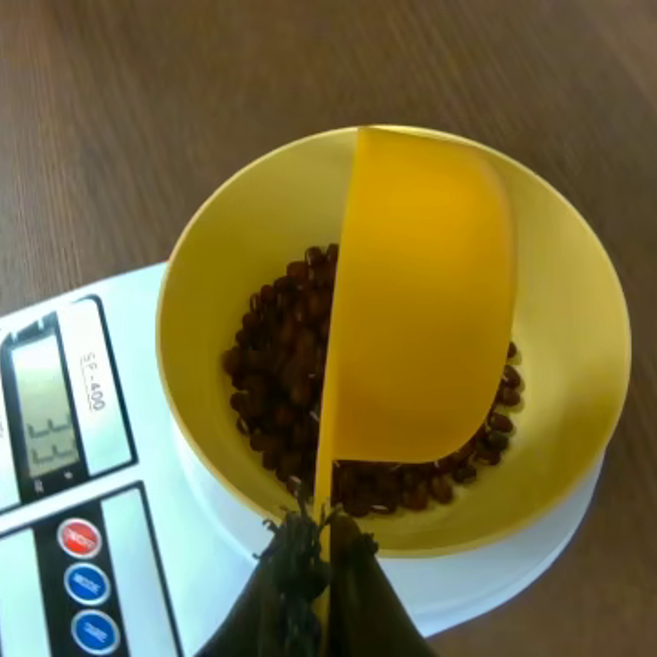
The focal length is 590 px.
### How many inches is the display from the camera along each axis? The axes are x right, y up, z backward; give signed x, y, z.
(-3.8, -1.4, -8.1)

